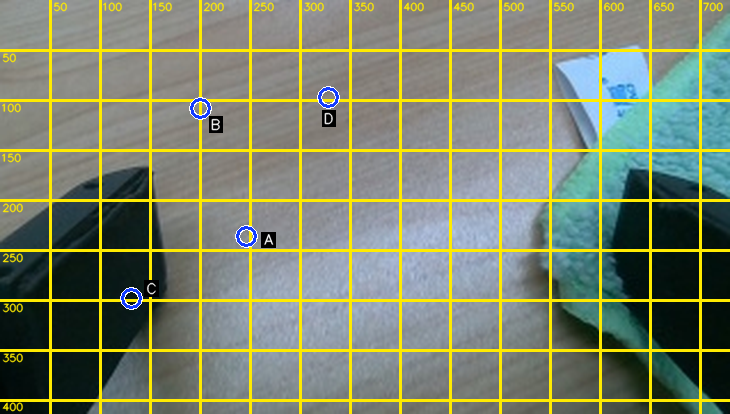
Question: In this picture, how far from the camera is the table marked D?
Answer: 11.4 centimetres

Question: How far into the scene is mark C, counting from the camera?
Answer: 7.6 centimetres

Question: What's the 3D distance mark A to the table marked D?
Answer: 3.8 centimetres

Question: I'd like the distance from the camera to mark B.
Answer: 11.1 centimetres

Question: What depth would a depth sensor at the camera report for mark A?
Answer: 10.0 centimetres

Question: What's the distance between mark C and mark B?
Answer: 5.1 centimetres

